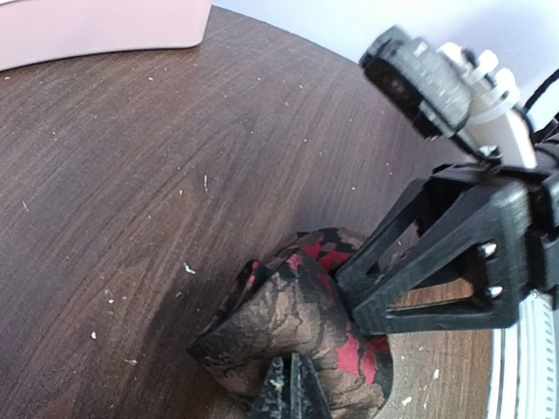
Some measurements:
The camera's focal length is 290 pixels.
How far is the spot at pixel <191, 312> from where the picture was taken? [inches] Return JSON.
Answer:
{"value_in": 5.8}
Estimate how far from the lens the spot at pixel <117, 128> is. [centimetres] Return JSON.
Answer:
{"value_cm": 19.7}
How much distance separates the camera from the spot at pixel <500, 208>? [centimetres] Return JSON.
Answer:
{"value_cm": 8.9}
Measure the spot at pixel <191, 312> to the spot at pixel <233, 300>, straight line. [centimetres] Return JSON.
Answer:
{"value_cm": 5.5}
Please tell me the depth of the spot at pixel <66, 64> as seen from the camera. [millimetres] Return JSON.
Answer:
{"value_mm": 221}
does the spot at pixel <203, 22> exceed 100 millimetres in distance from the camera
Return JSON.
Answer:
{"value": true}
